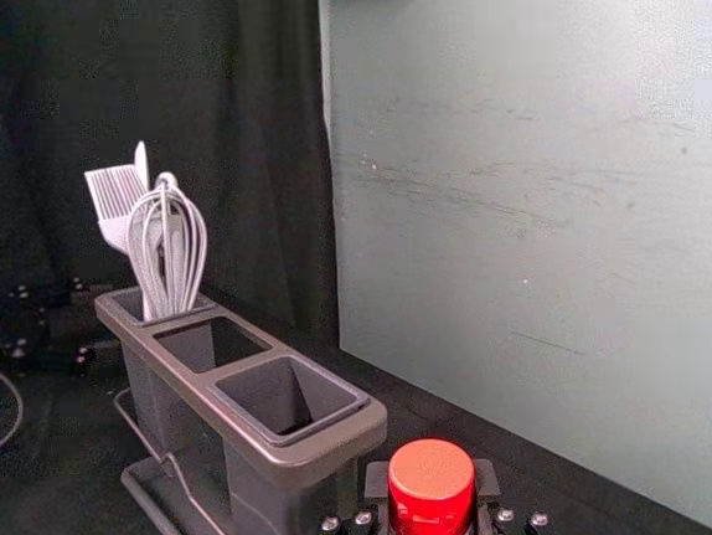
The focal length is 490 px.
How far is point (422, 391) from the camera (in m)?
0.516
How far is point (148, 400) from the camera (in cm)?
32.7
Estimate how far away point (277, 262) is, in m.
1.007
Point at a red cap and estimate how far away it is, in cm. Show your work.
Position in the image: (432, 489)
Endpoints: (388, 494), (475, 494)
Span in pixels = 475 - 388 = 87 px
Physical span: about 2.5 cm
Distance = focal length * physical span / span in pixels = 490 * 2.5 / 87 = 14.1 cm
